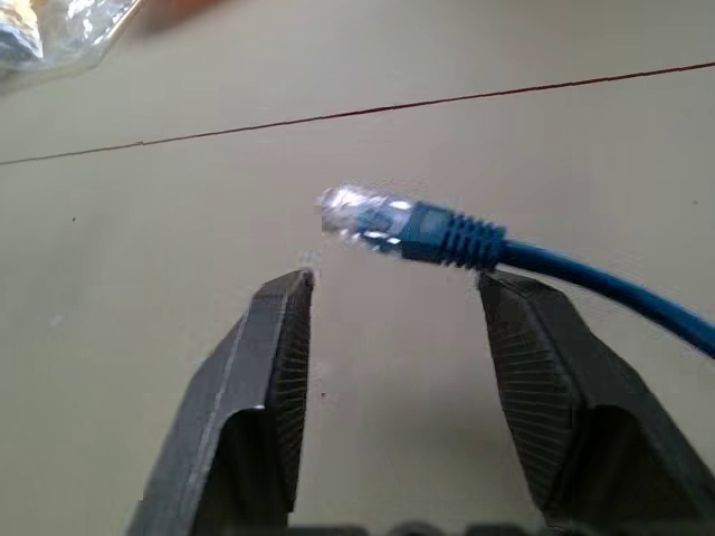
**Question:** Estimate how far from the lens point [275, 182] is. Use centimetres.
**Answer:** 19.1 centimetres

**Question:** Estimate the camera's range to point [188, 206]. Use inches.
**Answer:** 8.1 inches

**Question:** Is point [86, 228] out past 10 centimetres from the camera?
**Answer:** Yes

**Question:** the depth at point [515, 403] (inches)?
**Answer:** 3.1 inches

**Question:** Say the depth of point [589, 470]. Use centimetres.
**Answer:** 6.2 centimetres

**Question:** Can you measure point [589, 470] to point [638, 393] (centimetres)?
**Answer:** 1.3 centimetres

